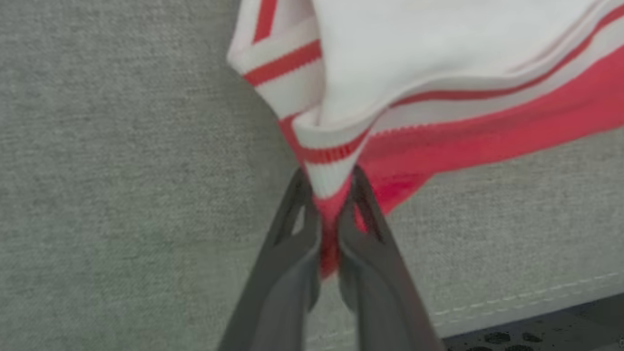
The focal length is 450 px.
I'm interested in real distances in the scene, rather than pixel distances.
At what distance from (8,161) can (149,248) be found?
0.130 ft

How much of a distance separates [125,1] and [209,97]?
3.1 cm

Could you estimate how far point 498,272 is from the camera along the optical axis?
14.1cm

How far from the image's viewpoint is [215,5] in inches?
4.29

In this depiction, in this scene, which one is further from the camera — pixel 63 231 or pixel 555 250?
pixel 555 250

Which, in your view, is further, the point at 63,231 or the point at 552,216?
the point at 552,216

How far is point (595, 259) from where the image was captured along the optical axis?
14.6 cm

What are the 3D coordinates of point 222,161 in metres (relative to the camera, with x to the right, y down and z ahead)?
(-0.023, -0.004, 0.116)

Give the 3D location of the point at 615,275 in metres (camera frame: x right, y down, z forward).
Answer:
(0.103, 0.034, 0.150)

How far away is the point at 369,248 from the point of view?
3.26 inches

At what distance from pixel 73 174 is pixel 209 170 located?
3.3 centimetres

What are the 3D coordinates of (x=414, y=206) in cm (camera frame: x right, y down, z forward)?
(3.1, 0.9, 13.3)

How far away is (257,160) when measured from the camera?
0.389ft

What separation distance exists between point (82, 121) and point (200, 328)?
0.064 metres

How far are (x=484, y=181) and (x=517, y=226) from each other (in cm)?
1.7

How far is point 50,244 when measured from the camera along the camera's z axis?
0.362 ft

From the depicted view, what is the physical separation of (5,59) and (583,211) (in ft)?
0.558

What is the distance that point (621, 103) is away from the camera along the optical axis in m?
0.137

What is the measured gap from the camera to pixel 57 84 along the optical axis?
104mm

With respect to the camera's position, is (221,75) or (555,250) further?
(555,250)

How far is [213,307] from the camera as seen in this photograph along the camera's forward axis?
0.124 meters
